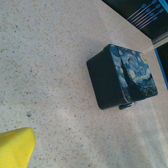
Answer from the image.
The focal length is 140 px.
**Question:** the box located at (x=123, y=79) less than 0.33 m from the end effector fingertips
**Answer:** Yes

